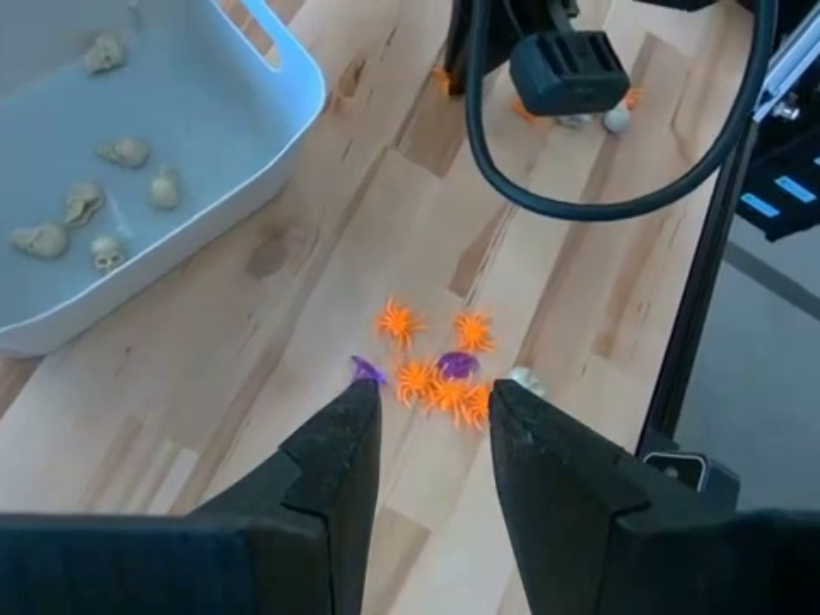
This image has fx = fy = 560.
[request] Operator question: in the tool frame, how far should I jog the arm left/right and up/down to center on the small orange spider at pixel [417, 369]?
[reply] 5 millimetres right and 82 millimetres down
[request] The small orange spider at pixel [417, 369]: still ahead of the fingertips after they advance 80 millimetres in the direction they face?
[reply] yes
